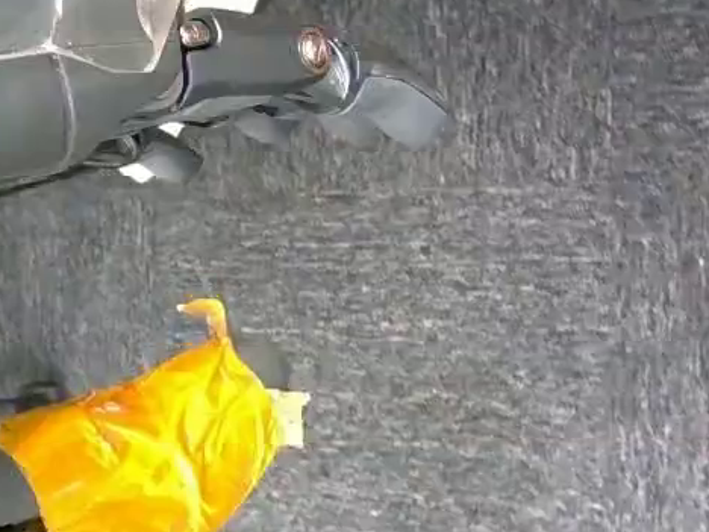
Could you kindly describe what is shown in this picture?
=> The picture shows the dark, jointed fingers of a robotic hand at the upper left and a shiny, wrinkled orange-yellow object at the lower left, both against a mottled grey surface.
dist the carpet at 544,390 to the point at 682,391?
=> ~11.4 centimeters.
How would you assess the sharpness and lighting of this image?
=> The image is brightly lit but somewhat soft, with fine detail smeared.
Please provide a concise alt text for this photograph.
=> A dark robotic hand above a grey textured surface, with a crumpled orange-yellow item at the lower left.
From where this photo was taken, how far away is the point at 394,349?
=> ~66.9 centimeters.
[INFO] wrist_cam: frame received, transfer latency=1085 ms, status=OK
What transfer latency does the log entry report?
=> 1085 ms
